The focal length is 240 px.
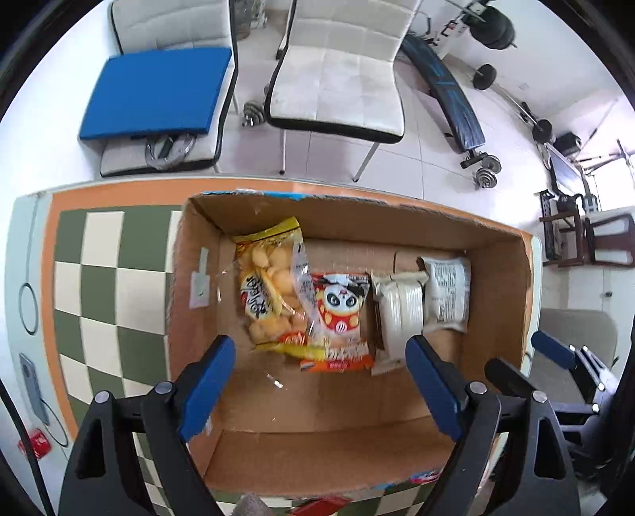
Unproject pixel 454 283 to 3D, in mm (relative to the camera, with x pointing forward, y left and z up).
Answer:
(252, -159, -16)

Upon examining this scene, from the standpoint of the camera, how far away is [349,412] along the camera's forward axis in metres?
0.256

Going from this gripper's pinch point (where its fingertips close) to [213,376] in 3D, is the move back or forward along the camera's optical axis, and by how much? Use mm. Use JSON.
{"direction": "back", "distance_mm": 45}

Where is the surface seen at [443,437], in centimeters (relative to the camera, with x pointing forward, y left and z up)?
(20.7, -14.6, -19.6)

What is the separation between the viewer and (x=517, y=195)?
121.7 centimetres

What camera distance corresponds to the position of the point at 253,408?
24.0 cm

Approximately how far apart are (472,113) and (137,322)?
1715 mm

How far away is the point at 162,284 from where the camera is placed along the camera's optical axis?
237 mm

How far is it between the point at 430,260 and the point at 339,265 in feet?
0.343

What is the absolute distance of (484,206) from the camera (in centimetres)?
113.6

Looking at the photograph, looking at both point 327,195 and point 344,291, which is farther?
point 344,291

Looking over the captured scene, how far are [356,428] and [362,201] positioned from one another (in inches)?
10.31

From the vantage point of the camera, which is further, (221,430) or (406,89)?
(406,89)

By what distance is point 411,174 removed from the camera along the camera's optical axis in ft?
3.455

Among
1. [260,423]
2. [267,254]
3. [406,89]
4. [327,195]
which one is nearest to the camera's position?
[327,195]

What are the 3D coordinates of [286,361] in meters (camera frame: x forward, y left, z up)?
(0.250, 0.034, -0.100)

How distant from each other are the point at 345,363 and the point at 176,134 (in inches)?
26.10

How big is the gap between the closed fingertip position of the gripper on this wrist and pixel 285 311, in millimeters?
82

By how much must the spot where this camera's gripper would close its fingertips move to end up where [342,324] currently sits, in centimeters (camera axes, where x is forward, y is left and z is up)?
(10.0, -2.4, -1.8)

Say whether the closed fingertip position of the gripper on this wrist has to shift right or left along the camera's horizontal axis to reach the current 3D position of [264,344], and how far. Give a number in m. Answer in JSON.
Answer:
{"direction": "left", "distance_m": 0.051}

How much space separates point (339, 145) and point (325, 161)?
11.5cm

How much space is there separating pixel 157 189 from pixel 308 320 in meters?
0.236

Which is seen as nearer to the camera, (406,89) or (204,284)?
(204,284)

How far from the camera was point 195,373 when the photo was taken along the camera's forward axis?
79 mm

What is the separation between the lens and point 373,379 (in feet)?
0.862

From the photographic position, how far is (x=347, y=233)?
0.764 ft

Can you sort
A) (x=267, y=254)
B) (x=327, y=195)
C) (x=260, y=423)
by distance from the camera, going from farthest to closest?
(x=260, y=423) → (x=267, y=254) → (x=327, y=195)
